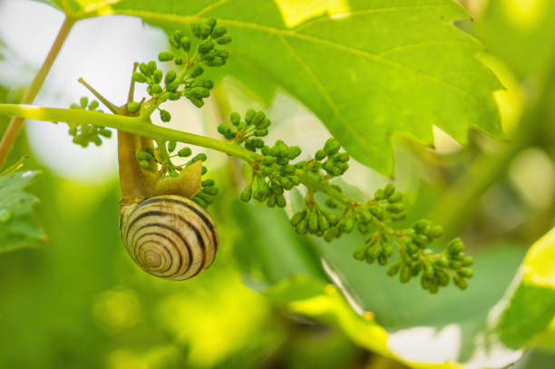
need width of the snail shell
21 mm.
Find the distance between the unripe grape cluster at column 285, row 170 and the camera.
174 mm.
What is the length of the unripe grape cluster at column 285, row 170 at its widest or tallest, whichever is longer?
78 mm.
Checking: how far is the snail shell from my camera right now?
186 mm.
